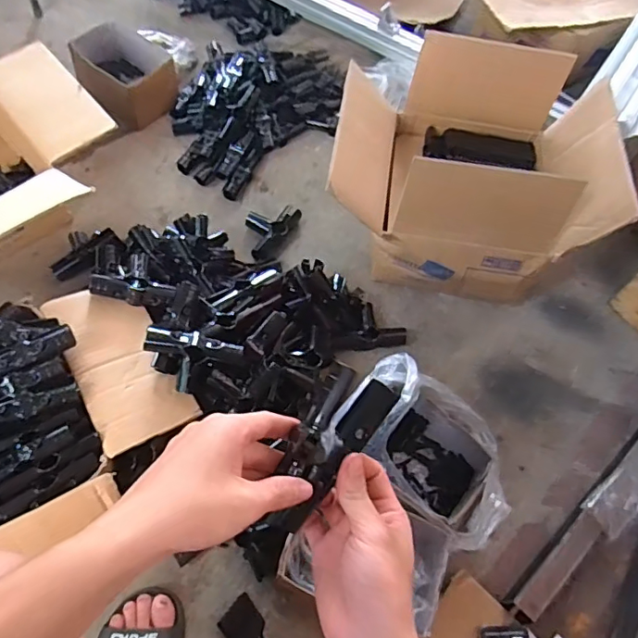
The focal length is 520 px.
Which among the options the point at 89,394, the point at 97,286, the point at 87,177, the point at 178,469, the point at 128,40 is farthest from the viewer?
the point at 128,40

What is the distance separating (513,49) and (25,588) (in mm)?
1124

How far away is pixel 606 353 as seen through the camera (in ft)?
3.382

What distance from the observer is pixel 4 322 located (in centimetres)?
70.4

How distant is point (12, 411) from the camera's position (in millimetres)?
622

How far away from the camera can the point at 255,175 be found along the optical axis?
1135 millimetres

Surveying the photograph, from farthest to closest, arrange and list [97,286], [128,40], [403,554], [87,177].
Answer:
[128,40] → [87,177] → [97,286] → [403,554]

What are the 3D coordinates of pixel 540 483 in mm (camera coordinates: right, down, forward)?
(357, 271, 855)

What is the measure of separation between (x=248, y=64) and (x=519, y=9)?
659 mm

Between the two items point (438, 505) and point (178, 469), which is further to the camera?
point (438, 505)

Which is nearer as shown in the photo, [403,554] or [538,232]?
[403,554]

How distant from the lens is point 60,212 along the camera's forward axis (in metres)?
0.978

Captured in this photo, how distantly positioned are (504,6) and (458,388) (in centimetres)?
96.6

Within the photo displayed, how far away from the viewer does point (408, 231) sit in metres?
0.920

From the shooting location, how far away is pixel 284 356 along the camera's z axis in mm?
764

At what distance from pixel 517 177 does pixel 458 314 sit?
0.976 feet

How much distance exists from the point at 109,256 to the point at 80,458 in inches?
14.48

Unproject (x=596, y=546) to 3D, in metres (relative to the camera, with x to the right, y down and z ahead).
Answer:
(0.412, 0.342, 0.780)

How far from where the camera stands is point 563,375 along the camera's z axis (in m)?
1.000

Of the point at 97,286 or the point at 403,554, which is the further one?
the point at 97,286

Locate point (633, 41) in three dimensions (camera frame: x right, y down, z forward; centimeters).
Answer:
(65.1, -57.0, 122.1)

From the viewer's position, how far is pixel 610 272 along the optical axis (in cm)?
114.5

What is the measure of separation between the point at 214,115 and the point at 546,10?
841 mm
